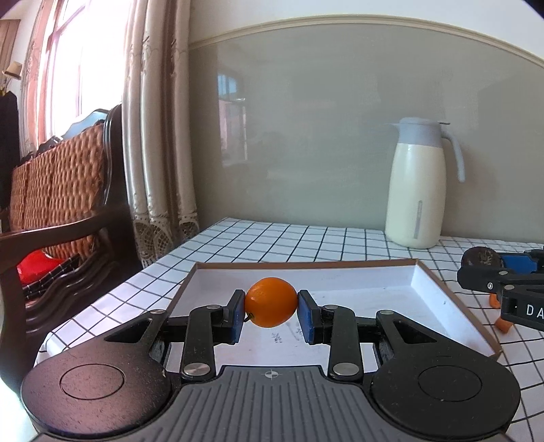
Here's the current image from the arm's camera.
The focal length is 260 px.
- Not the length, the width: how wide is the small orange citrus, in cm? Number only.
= 3.1
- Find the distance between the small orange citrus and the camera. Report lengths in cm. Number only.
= 13.8
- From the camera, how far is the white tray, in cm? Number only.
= 31.4
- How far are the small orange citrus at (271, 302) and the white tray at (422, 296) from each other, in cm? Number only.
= 28.4
